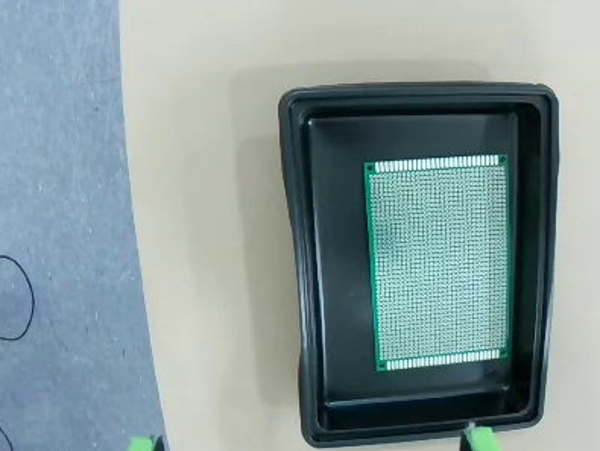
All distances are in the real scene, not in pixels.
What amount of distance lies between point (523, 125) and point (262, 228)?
5.88 inches

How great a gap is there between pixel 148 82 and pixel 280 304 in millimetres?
140

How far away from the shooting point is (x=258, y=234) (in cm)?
29.3

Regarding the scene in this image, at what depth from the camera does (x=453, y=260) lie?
0.293 meters

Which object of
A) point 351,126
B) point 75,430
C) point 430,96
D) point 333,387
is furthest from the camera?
point 75,430

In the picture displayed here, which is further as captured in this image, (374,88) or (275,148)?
(275,148)

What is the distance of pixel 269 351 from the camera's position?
305 millimetres

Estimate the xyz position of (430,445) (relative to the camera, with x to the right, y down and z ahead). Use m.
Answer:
(0.081, 0.136, 0.316)

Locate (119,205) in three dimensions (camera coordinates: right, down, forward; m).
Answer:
(-0.395, -0.047, 1.159)

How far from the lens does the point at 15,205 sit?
1.157 metres

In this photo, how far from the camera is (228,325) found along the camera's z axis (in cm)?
30.2

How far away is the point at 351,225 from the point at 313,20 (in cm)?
11.0

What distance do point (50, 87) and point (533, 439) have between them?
115.4 centimetres

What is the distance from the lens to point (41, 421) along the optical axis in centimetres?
125.7

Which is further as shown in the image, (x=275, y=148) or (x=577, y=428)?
(x=577, y=428)

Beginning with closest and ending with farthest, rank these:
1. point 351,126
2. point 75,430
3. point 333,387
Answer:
point 351,126 < point 333,387 < point 75,430

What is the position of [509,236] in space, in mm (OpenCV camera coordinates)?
(116, 5, 290)

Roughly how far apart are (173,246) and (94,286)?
992 mm

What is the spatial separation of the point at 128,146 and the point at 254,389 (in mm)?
155

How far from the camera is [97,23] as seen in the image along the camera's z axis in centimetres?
108.8

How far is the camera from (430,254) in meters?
0.293

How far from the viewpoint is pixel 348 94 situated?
24.9 cm

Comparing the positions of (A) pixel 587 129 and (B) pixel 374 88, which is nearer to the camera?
(B) pixel 374 88
